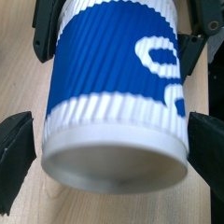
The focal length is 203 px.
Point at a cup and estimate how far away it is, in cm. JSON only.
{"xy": [114, 93], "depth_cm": 7.3}
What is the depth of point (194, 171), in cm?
17.4
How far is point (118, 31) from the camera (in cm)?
8.3
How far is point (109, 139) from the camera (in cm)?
6.8
